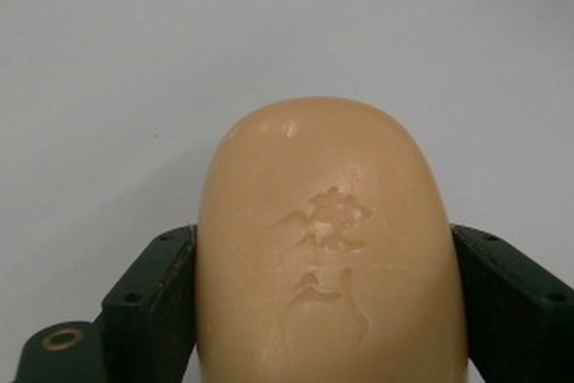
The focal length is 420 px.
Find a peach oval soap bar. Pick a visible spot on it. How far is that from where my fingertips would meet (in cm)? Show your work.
Where the fingertips would meet: pixel (315, 258), depth ~ 11.4 cm
Peach oval soap bar: pixel (332, 333), depth ~ 7.4 cm
Forward = object depth - fingertip depth = 7.4 - 11.4 = -4.0 cm
Right of the fingertips ~ 0.0 cm
Down from the fingertips ~ 1.1 cm
Total distance = sqrt(forward**2 + right**2 + down**2) = sqrt((-4.0)**2 + 0.0**2 + 1.1**2) = 4.1 cm
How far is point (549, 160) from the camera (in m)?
0.165
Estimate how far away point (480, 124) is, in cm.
17.1
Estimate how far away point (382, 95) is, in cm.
17.5
